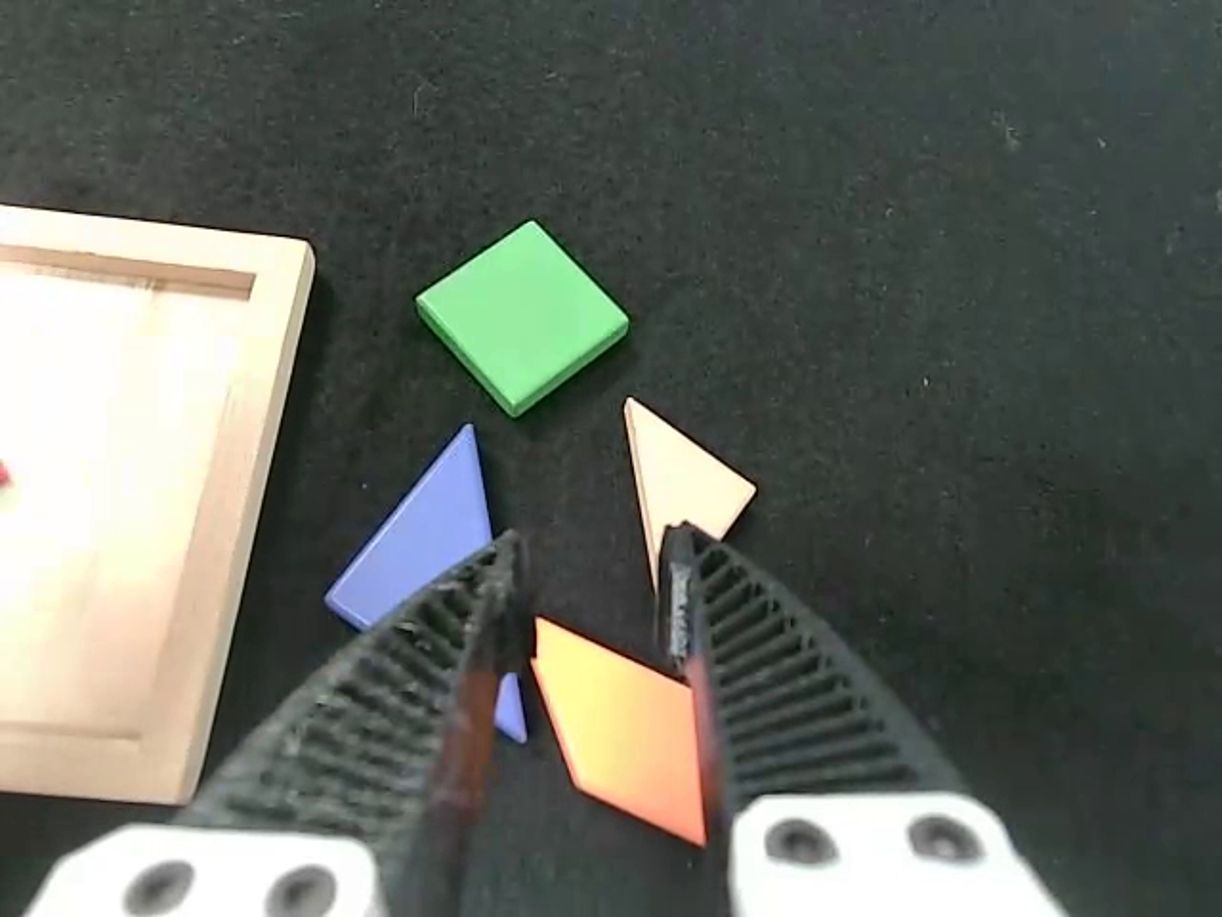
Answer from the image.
Input: From the camera's view, does putting your hand on the left side of the blue-purple triangle seen at (434, 530) and pushing move the blue-purple triangle seen at (434, 530) toward the tan triangle seen at (684, 486)?
Output: yes
Input: From the camera's view, is it untrue that the tan triangle seen at (684, 486) is not to the right of the blue-purple triangle seen at (434, 530)?
Output: yes
Input: If the robot collected items in top-down order as shown in the photo, which of the green square or the blue-purple triangle seen at (434, 530) would be collected later?
Output: the blue-purple triangle
Input: Cutting away the image from the bottom up, is the green square gone before the blue-purple triangle seen at (434, 530)?
Output: no
